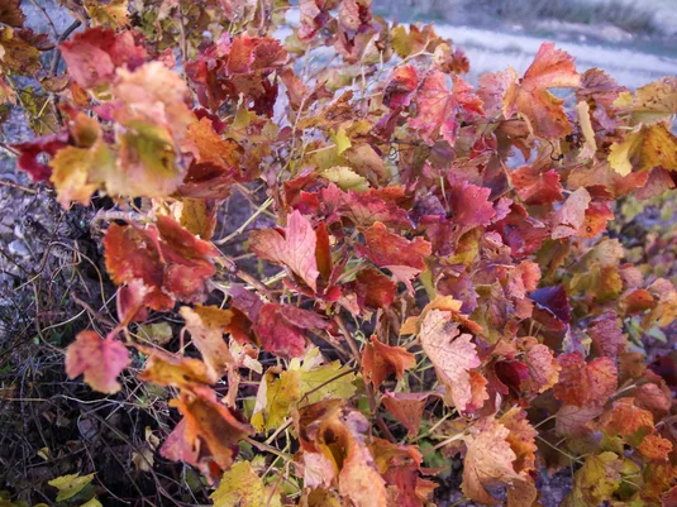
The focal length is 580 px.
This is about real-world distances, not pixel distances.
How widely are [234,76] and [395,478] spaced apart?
1.85ft

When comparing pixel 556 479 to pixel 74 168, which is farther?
pixel 556 479

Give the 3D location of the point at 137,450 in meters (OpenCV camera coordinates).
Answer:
(-0.33, 0.32, 0.96)

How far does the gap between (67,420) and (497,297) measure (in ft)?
2.46

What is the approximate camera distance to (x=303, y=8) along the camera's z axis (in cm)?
109

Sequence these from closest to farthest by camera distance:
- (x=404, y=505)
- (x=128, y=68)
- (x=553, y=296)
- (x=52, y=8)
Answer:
(x=128, y=68)
(x=404, y=505)
(x=553, y=296)
(x=52, y=8)

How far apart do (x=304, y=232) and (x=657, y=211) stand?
6.52 feet

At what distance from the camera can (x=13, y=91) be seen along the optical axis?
944 mm

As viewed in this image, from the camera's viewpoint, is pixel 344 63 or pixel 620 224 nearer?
pixel 344 63

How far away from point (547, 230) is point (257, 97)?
0.47 m

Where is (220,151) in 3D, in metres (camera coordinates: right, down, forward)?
(-0.14, -0.12, 0.71)

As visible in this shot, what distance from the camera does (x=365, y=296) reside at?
0.74 metres

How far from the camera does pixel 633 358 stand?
3.83ft

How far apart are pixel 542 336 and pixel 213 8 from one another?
101 cm

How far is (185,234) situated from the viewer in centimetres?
54

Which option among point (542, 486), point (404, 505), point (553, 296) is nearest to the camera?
point (404, 505)

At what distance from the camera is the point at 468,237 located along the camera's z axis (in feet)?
2.65

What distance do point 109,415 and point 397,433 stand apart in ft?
1.88

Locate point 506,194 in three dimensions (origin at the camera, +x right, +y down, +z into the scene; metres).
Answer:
(0.26, -0.09, 0.92)

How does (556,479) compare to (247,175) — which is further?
(556,479)

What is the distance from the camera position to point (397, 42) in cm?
124

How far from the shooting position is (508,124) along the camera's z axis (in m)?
0.88

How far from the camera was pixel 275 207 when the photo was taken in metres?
0.79
